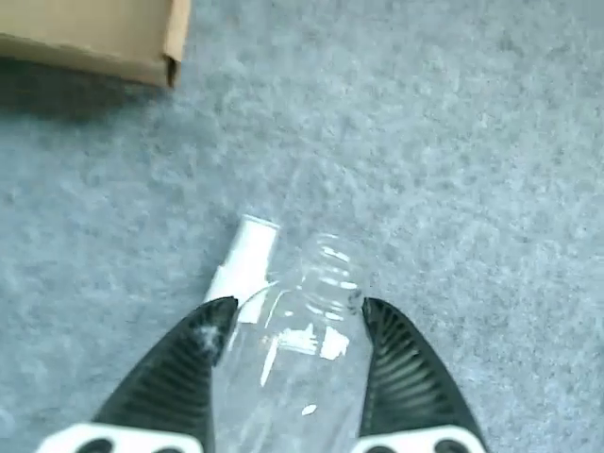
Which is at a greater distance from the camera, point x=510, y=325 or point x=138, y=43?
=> point x=510, y=325
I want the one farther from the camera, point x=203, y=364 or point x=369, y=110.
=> point x=369, y=110
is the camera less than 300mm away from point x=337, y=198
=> Yep.
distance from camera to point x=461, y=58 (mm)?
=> 216
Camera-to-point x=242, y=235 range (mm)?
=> 179
